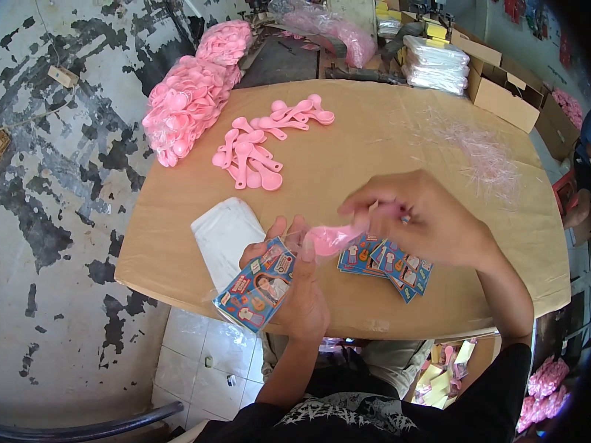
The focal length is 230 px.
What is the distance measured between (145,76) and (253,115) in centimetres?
92.2

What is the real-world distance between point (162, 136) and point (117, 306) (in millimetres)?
949

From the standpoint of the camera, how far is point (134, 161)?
2.915 ft

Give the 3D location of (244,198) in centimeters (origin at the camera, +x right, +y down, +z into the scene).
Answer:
(-9.1, -4.2, 40.1)

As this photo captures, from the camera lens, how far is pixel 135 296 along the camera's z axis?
94.5cm

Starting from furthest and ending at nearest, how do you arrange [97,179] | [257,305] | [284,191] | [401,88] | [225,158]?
[97,179] → [401,88] → [225,158] → [284,191] → [257,305]

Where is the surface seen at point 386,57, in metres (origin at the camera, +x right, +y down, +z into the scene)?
(0.288, -0.478, 0.504)

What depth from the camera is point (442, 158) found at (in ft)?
1.218

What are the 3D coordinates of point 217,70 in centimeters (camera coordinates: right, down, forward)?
(-19.1, -39.7, 47.1)

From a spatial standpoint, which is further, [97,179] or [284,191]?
[97,179]

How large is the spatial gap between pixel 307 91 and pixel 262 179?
0.327 metres

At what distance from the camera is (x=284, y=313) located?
0.224 meters

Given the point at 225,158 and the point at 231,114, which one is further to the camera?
the point at 231,114

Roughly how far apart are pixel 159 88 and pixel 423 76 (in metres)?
0.723

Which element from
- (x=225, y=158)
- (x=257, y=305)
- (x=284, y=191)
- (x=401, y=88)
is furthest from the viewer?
(x=401, y=88)

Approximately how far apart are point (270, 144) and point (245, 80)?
1.191 feet

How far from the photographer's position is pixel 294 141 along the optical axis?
1.473 feet

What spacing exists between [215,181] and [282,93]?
31.9cm

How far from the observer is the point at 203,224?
0.370m

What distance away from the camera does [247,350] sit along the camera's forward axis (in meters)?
1.047

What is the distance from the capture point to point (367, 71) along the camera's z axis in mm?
542

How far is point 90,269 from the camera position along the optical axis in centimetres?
67.7
